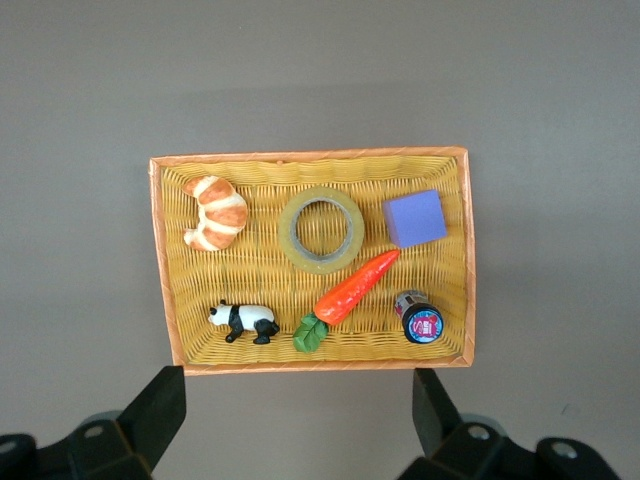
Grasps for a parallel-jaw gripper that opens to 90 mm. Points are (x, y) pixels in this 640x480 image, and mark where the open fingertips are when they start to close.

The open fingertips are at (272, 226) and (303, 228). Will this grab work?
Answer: Yes

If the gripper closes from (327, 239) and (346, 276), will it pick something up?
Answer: Yes

